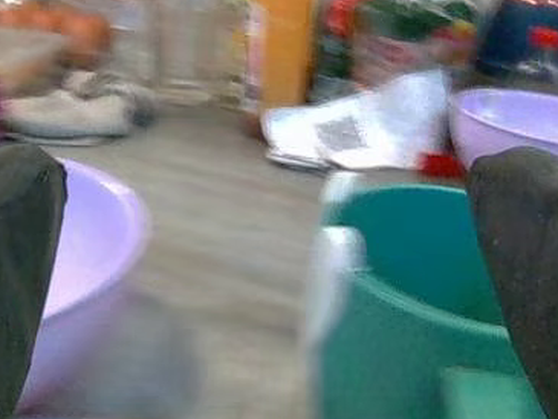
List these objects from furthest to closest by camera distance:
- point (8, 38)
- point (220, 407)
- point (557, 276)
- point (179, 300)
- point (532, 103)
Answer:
point (8, 38) → point (532, 103) → point (179, 300) → point (220, 407) → point (557, 276)

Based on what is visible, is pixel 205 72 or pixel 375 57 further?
pixel 205 72

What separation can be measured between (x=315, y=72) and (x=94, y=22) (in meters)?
0.295

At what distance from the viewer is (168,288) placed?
312 millimetres

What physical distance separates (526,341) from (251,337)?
0.206m

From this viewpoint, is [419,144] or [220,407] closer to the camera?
[220,407]

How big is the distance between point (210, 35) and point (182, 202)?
25.0cm

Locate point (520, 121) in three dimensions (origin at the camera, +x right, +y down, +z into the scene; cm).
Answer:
(18.3, -6.7, 47.2)

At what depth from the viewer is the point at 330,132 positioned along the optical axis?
0.495m

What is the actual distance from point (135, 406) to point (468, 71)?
1.263 feet

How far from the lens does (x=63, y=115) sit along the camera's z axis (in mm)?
479

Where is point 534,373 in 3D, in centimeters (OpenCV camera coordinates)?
(3.3, 2.1, 8.4)

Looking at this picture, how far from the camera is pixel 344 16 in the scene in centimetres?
50.2

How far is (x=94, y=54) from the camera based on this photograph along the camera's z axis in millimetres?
629

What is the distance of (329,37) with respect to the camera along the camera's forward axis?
50.8 centimetres

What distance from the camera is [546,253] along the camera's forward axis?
7.8 centimetres

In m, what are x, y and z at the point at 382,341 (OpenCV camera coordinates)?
(0.024, 0.031, 0.151)

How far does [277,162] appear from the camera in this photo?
0.486 m

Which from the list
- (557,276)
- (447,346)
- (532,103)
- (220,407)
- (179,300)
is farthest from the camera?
(532,103)

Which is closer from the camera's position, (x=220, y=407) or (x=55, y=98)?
(x=220, y=407)

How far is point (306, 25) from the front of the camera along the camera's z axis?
0.485 metres

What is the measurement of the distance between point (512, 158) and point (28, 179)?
0.067m

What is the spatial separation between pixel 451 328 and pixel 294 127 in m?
0.369
